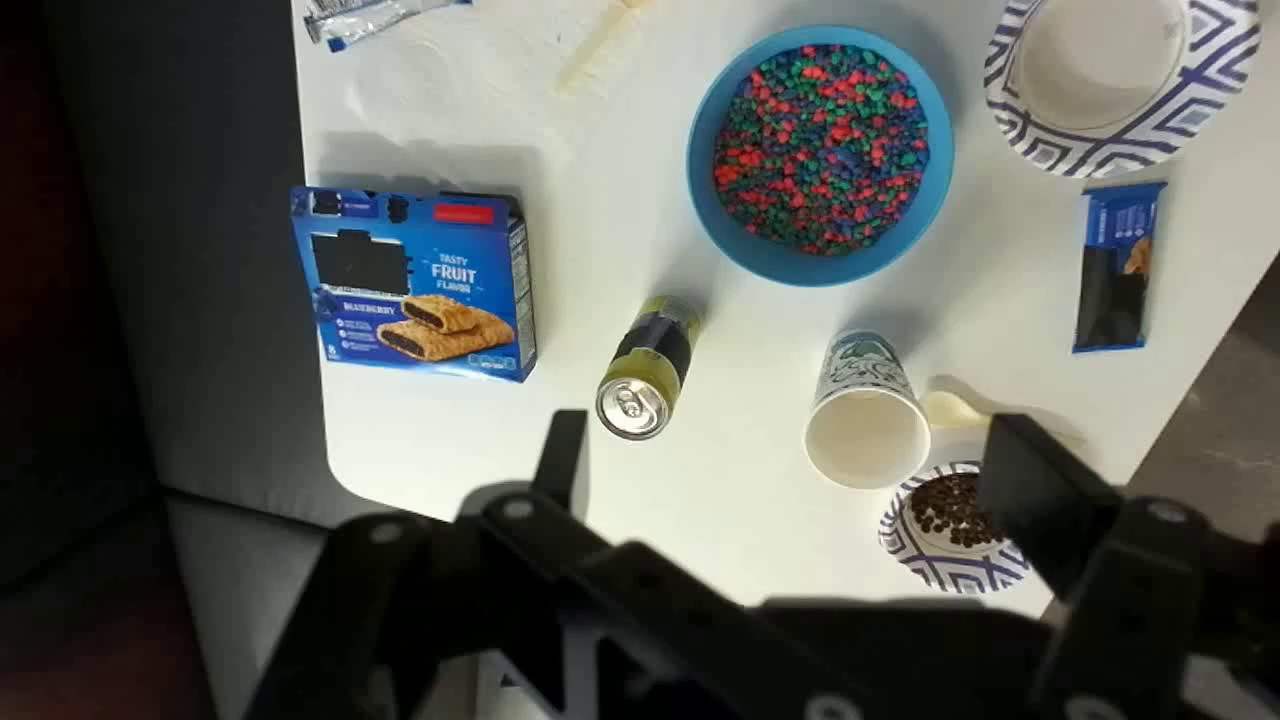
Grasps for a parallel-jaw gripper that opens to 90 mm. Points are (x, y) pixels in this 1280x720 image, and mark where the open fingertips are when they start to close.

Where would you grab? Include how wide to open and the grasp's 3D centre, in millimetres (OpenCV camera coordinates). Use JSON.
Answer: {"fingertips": [[594, 366], [689, 405]], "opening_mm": 77, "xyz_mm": [-2, 17, 550]}

